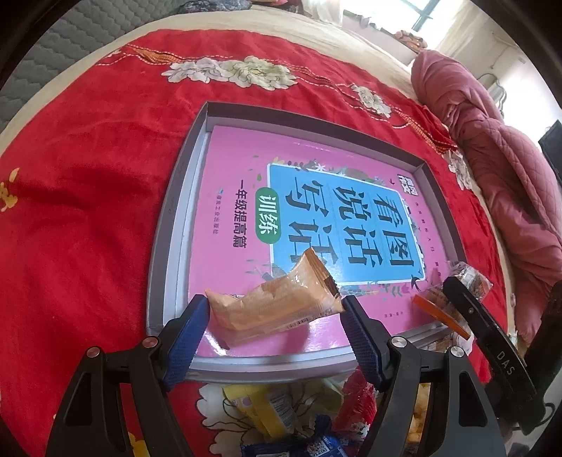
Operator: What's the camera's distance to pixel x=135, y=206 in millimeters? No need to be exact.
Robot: 135
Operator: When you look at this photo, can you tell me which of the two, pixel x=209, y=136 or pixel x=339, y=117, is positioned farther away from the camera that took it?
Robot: pixel x=339, y=117
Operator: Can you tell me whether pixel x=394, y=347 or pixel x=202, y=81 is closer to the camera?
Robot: pixel x=394, y=347
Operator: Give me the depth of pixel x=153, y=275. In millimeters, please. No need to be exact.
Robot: 101
